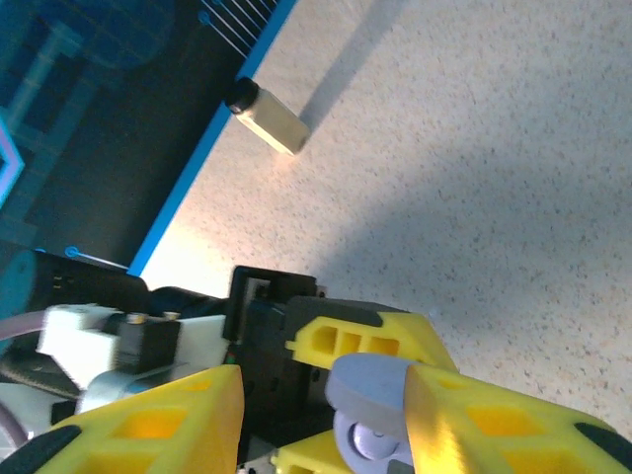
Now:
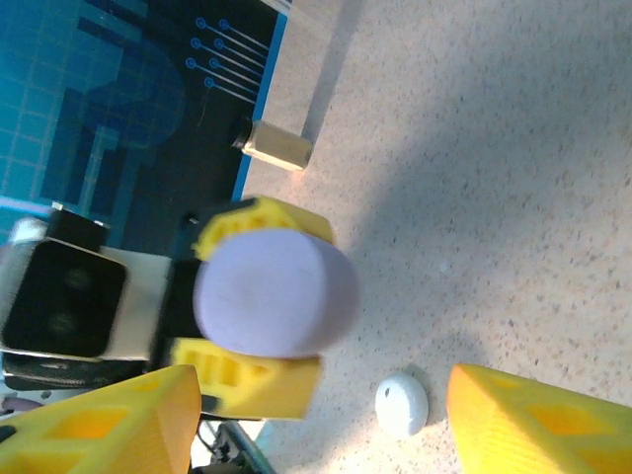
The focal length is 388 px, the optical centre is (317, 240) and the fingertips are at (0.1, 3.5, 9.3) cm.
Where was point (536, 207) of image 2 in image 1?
[544, 286]
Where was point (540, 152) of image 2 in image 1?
[561, 235]
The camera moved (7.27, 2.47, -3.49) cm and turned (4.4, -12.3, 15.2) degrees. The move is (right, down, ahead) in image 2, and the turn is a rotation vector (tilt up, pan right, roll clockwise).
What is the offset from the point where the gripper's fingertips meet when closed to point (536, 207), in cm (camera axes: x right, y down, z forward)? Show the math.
Same point in image 1: (544, 286)
Lens distortion: small
Corrected for the turn = (544, 286) rotated by (-4.4, 12.3, -15.2) degrees = (685, 242)
Shift in x = 685 − 536 = 149 px
Pixels from centre = 685 − 317 = 368 px
Depth = (focal length × move right − pixels from centre × move ahead) ÷ shift = (388 × 7.27 − 368 × (-3.49)) ÷ 149 = (2820.76 − (-1284.32)) ÷ 149 = 4105.08 ÷ 149 = 27.6 cm
Right of the camera ≈ 15.8 cm
Down from the camera ≈ -2.4 cm
Offset = (right, down, depth) − fingertips = (15.8, -2.4, 27.6) − (0.1, 3.5, 9.3) = (15.7, -5.9, 18.3) cm
Between the fingers? no
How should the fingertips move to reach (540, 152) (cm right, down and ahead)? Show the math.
Same point in image 1: (561, 235)
Lens distortion: small
Corrected for the turn = (561, 235) rotated by (-4.4, 12.3, -15.2) degrees = (687, 179)
Shift in x = 687 − 540 = 147 px
Pixels from centre = 687 − 317 = 370 px
Depth = (focal length × move right − pixels from centre × move ahead) ÷ shift = (388 × 7.27 − 370 × (-3.49)) ÷ 147 = (2820.76 − (-1291.3)) ÷ 147 = 4112.06 ÷ 147 = 28.0 cm
Right of the camera ≈ 16.3 cm
Down from the camera ≈ -6.5 cm
Offset = (right, down, depth) − fingertips = (16.3, -6.5, 28.0) − (0.1, 3.5, 9.3) = (16.2, -10.0, 18.7) cm
Between the fingers? no
